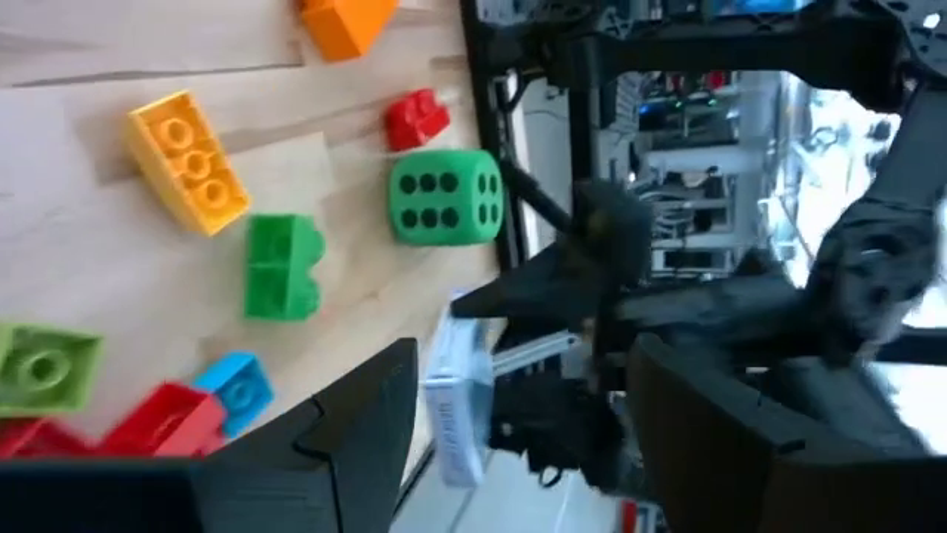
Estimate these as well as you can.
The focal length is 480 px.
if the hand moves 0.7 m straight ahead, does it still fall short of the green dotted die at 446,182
Nope

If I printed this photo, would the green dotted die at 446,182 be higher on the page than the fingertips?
Yep

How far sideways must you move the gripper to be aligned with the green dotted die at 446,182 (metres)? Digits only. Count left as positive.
0.037

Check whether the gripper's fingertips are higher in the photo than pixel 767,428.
Yep

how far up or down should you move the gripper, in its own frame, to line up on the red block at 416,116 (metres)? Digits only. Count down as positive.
-0.040

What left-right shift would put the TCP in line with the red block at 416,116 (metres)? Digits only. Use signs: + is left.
0.064

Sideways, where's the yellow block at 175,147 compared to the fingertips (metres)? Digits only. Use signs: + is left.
0.151

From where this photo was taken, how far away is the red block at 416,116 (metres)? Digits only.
0.410

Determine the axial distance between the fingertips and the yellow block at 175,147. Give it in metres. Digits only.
0.131

